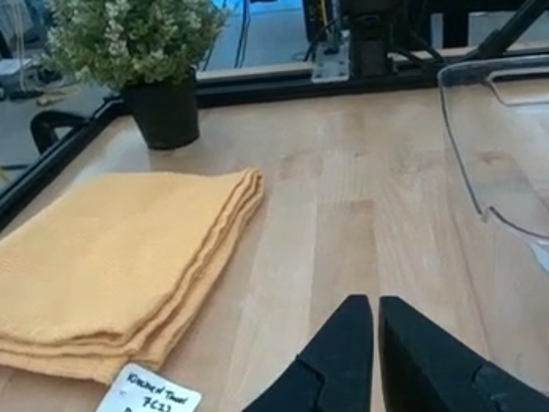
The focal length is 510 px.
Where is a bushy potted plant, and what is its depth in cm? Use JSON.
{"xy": [139, 22], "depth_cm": 47.6}
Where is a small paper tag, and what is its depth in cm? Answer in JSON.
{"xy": [145, 400], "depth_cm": 29.0}
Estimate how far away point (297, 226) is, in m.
0.43
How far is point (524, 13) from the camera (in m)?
0.64
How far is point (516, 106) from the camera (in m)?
0.59
